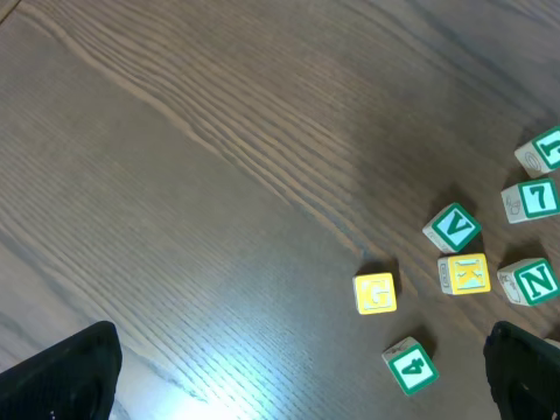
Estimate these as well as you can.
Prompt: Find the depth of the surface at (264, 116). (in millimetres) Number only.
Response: 370

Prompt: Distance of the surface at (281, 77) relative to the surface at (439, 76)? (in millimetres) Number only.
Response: 152

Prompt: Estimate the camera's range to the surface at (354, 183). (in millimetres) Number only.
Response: 348

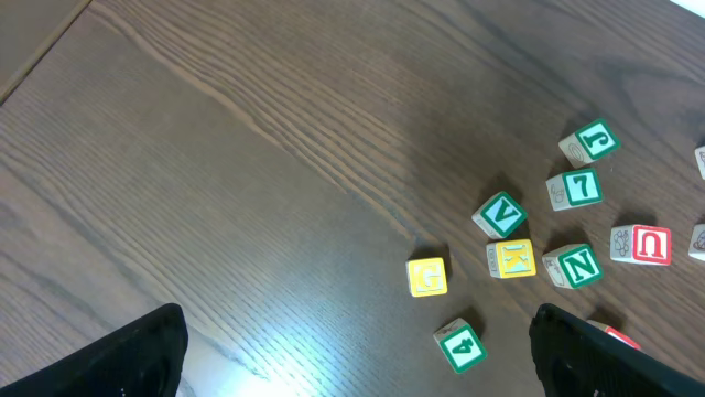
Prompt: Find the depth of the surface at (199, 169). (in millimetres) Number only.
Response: 367

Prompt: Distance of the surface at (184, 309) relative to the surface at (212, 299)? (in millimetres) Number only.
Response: 29

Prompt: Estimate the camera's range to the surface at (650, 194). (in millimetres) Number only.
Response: 331

